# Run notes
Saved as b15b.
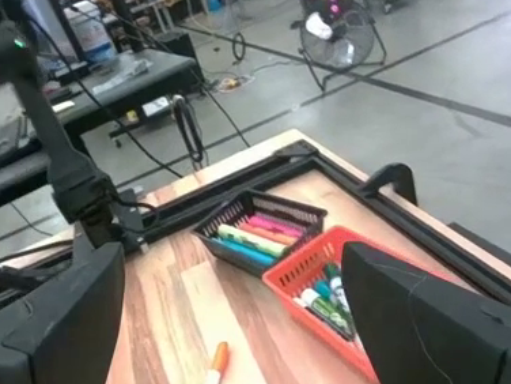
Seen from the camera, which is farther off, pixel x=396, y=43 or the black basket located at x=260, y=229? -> Farther: pixel x=396, y=43
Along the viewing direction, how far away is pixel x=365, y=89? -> I'd estimate 10.8 feet.
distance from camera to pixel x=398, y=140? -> 8.4 feet, roughly.
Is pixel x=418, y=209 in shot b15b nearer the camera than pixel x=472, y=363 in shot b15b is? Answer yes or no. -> No
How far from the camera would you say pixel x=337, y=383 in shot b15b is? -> 1.4 feet, roughly.
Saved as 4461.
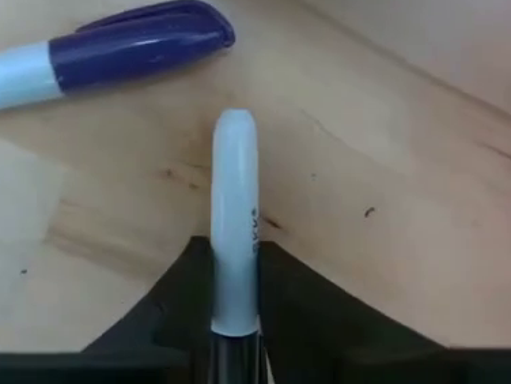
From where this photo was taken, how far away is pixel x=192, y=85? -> Close to 0.3 feet.
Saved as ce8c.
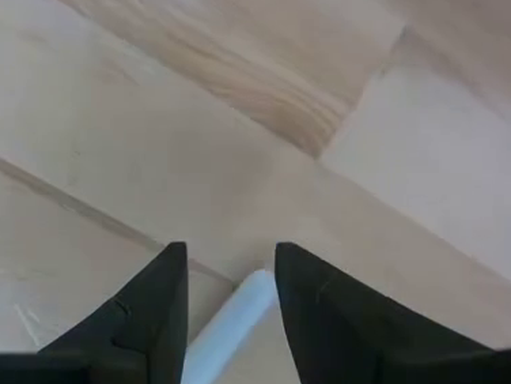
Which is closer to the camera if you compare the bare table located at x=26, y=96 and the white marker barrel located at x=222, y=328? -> The bare table is closer to the camera.
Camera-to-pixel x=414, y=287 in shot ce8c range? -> It's 0.5 feet away.
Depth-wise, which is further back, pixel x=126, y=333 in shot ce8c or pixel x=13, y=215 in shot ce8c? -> Pixel x=13, y=215 in shot ce8c, by depth.
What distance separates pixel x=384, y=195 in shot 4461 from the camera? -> Roughly 0.3 feet from the viewpoint.
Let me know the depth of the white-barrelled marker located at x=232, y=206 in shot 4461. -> Approximately 0.3 feet.
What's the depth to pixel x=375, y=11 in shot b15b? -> I'd estimate 15.4 feet.
